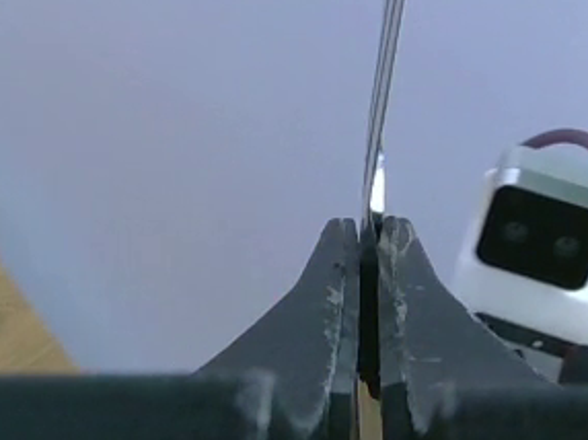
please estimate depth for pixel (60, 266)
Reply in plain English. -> Depth: 34.3 inches.
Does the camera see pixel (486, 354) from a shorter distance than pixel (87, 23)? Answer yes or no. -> Yes.
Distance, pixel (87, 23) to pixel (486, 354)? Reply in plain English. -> Straight line: 31.9 inches.
